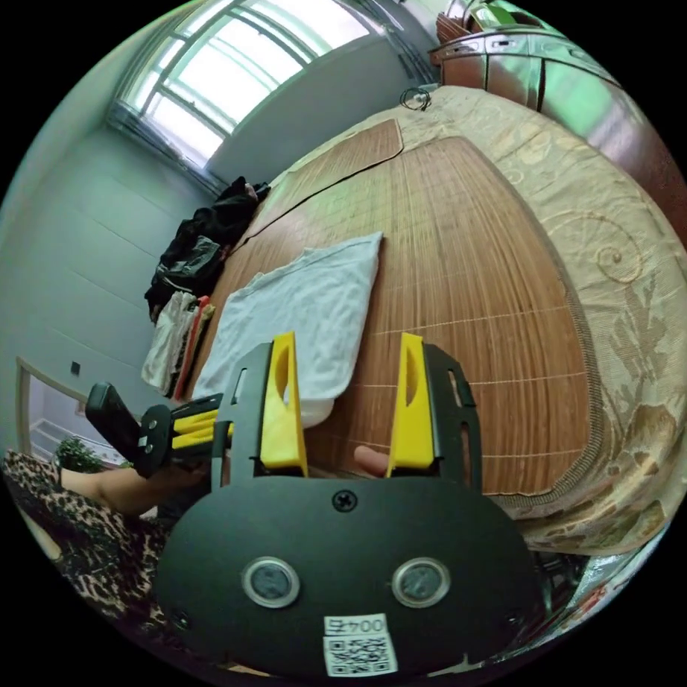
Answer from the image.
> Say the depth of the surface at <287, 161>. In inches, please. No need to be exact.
about 72 inches
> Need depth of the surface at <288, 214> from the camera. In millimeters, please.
about 772 millimeters
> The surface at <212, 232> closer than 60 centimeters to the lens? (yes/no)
no
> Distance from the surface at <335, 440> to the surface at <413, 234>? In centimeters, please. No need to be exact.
about 38 centimeters
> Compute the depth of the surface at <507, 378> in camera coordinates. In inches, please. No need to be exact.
about 7 inches
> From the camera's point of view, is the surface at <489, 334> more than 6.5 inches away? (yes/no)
yes
